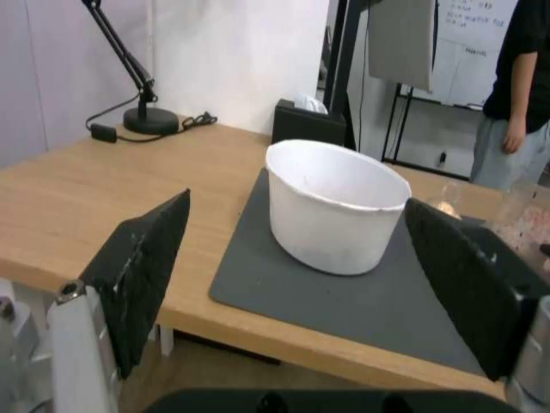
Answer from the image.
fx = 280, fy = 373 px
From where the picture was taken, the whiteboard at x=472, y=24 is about 2.5 m away.
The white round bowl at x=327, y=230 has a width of 0.2 m.
